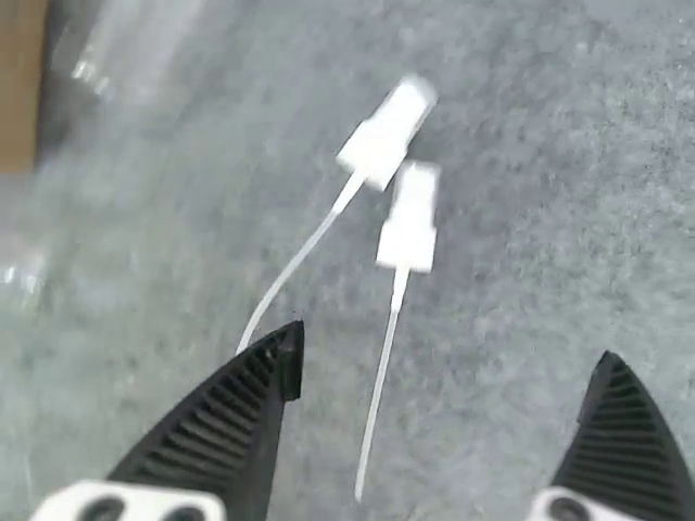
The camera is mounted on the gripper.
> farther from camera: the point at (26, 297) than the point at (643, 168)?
No.
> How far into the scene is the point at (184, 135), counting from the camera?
Around 7.8 inches.
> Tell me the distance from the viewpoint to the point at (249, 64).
Around 7.9 inches.
